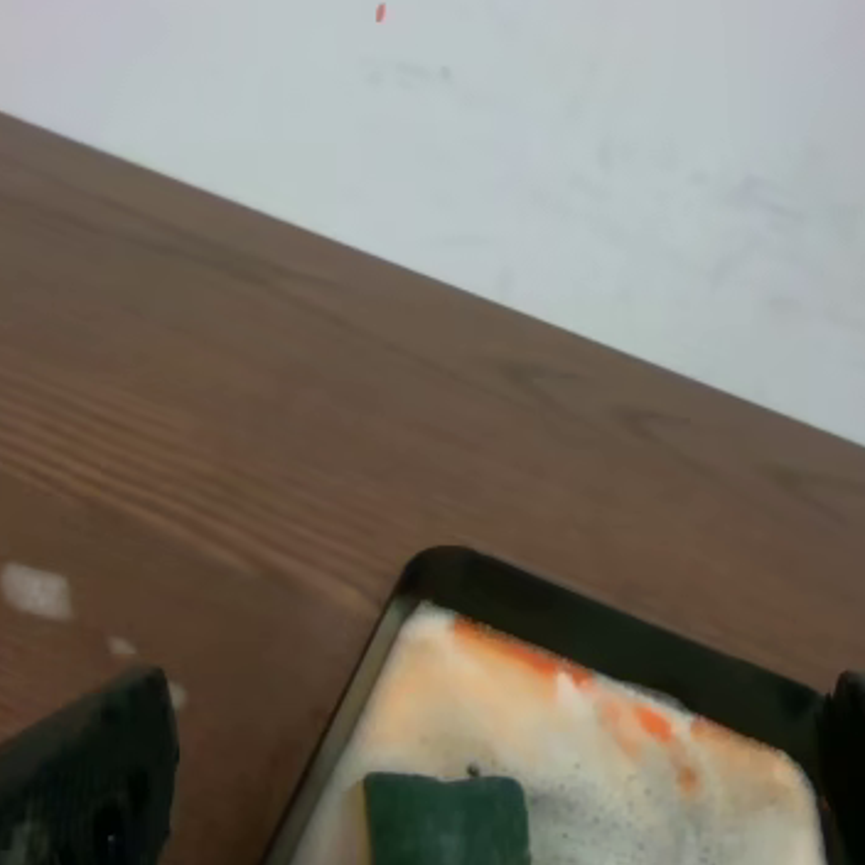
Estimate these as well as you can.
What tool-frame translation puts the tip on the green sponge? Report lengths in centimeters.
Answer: 1 cm to the left, 13 cm down and 8 cm forward
